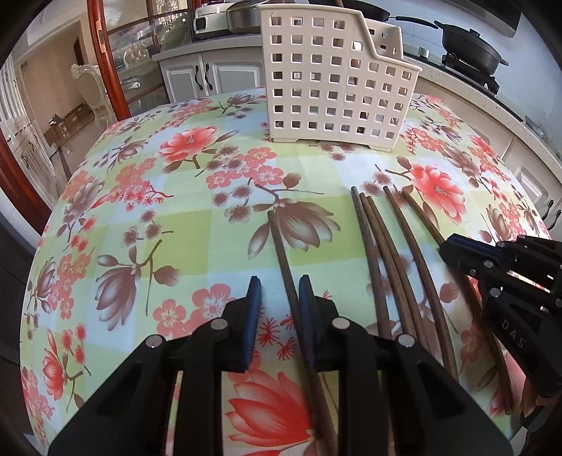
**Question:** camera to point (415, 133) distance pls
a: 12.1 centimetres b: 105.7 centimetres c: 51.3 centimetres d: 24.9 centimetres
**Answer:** d

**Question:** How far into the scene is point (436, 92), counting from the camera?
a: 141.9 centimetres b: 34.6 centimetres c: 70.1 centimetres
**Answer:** b

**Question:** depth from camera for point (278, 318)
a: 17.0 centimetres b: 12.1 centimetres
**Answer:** b

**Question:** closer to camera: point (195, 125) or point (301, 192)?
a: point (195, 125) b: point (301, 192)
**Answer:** b

